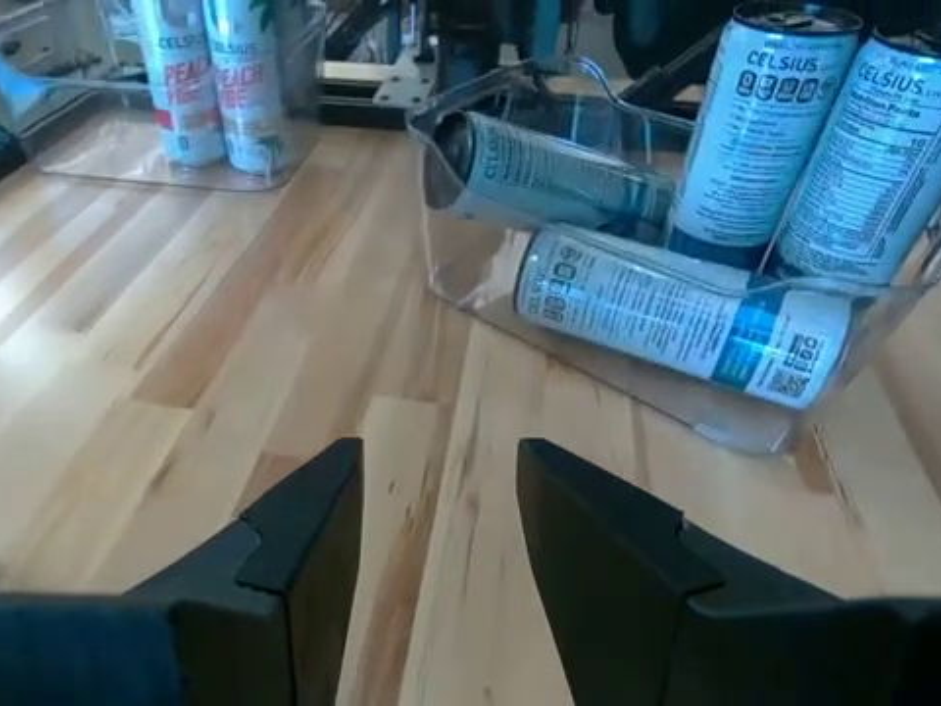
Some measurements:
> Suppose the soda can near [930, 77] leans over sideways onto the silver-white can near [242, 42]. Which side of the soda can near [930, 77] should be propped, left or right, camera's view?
left
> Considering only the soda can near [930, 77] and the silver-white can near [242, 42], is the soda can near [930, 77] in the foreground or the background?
the foreground
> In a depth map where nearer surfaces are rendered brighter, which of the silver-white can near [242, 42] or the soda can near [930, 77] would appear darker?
the silver-white can
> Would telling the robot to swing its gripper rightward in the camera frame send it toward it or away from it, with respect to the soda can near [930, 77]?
toward it
